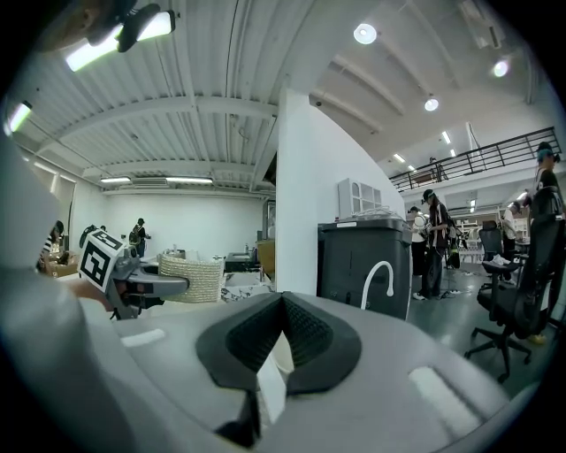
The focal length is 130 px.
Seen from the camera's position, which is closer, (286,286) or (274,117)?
(286,286)

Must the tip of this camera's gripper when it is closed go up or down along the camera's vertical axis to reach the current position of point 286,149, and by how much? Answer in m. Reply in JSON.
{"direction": "up", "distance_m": 0.615}

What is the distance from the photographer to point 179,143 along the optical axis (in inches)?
73.10

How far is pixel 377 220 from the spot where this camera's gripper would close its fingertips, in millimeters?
670

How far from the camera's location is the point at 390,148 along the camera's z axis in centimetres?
423.4

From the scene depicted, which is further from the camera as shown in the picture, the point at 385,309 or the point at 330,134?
the point at 330,134

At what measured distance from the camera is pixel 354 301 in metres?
0.670

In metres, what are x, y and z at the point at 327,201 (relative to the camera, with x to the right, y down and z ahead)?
(0.717, -0.411, 2.067)

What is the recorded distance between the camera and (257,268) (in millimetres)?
1853

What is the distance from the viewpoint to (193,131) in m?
1.642

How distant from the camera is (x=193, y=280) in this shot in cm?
20.2

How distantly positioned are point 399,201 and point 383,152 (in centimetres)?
314.0

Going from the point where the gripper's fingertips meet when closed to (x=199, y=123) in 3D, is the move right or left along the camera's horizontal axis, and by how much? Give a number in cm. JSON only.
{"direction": "left", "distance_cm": 112.4}

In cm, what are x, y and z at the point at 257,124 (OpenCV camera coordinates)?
(-37.4, -151.4, 166.9)

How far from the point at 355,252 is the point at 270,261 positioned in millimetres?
1407

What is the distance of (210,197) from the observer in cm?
376.9

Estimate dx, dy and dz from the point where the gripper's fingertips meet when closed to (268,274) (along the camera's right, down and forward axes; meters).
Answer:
(-0.211, 0.656, 1.794)

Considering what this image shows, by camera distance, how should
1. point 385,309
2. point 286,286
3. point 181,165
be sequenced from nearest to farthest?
1. point 385,309
2. point 286,286
3. point 181,165

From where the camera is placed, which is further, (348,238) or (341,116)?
(341,116)

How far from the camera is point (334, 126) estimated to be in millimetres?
2328

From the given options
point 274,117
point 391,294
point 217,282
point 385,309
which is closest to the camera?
point 217,282

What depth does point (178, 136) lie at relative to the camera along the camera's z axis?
1.664 m

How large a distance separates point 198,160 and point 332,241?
3.188 meters

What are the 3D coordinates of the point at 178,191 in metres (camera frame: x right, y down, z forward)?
(-3.101, -1.043, 3.282)

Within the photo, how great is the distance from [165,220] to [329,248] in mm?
4604

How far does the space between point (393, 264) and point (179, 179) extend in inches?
147.32

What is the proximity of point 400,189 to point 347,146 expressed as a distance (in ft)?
13.919
